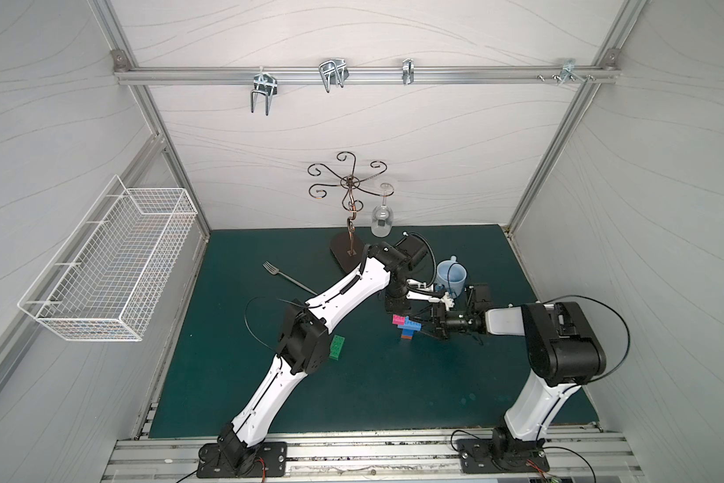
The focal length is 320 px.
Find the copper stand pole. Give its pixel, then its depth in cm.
(350, 184), 91.6 cm
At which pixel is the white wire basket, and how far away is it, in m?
(109, 276), 0.699 m
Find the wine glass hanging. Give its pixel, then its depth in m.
(382, 219), 1.003 m
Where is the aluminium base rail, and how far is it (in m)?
(575, 451), 0.681 m
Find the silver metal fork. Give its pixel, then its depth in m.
(271, 268), 1.133 m
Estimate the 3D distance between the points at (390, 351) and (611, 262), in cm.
61.7
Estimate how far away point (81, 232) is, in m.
0.673
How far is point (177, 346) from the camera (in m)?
0.939
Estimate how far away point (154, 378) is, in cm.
92.2
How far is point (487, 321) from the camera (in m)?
0.740
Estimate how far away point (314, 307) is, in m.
0.593
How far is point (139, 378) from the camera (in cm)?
85.9
